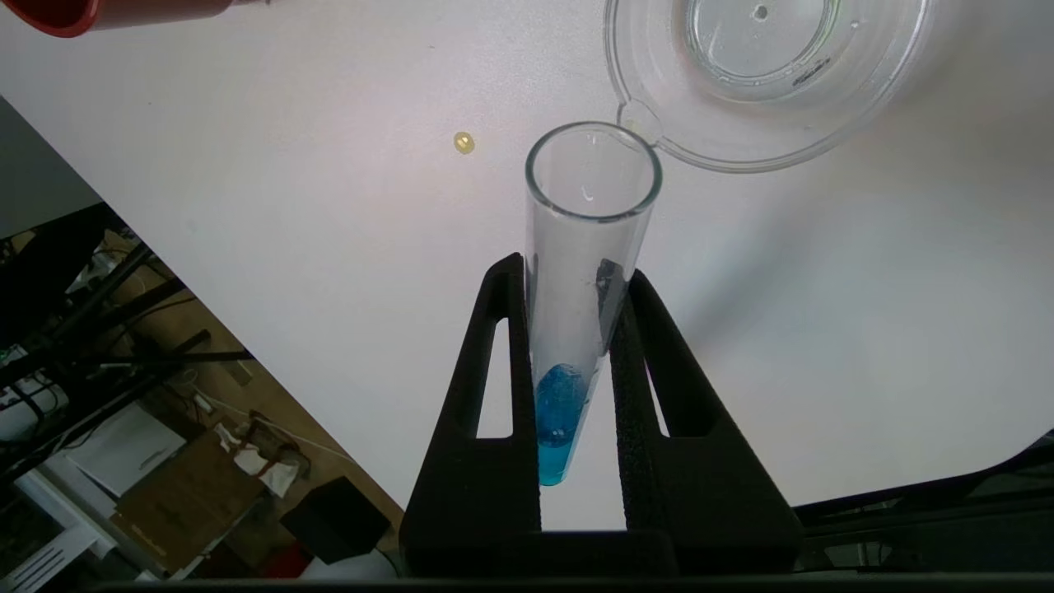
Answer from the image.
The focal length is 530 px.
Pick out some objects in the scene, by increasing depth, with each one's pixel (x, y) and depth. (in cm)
1. clear plastic dish: [723, 86], 20.2 cm
2. small yellow bead: [464, 142], 26.0 cm
3. cardboard box: [189, 502], 196.1 cm
4. black box: [334, 520], 202.5 cm

